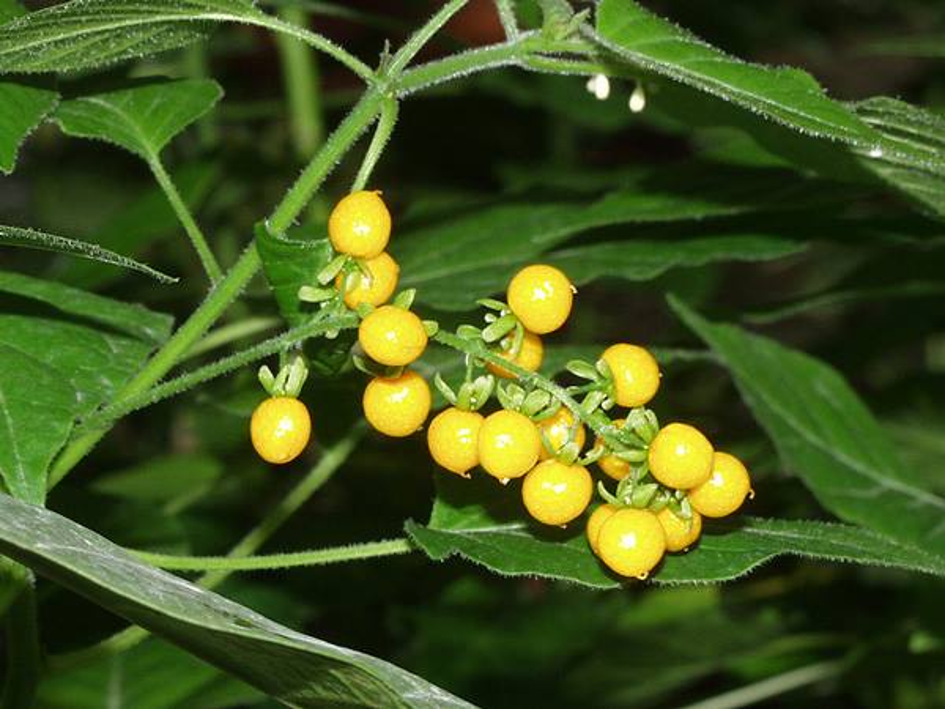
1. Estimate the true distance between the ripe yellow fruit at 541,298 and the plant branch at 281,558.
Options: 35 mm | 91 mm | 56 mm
35 mm
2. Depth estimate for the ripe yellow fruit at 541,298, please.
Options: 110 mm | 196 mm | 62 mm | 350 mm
196 mm
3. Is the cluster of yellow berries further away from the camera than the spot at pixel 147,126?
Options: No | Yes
No
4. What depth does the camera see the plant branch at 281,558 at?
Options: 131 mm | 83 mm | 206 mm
206 mm
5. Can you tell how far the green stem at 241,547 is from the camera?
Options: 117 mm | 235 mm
235 mm
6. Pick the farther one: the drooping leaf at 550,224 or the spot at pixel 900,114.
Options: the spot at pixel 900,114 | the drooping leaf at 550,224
the drooping leaf at 550,224
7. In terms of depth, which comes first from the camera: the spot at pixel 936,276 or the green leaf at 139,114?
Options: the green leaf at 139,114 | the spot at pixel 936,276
the green leaf at 139,114
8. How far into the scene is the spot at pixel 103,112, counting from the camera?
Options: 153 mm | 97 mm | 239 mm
239 mm
